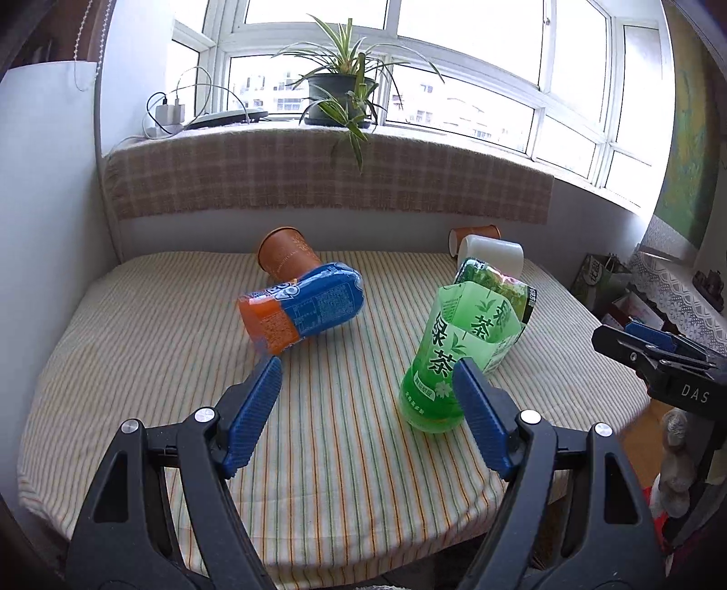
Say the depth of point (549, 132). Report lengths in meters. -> 1.195 m.
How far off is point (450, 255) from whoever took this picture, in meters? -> 0.505 m.
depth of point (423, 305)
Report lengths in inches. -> 14.4 in.
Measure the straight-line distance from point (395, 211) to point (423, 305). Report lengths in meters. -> 0.202 m.
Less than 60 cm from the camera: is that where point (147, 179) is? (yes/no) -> Yes.
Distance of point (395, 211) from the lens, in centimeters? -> 48.8 cm.
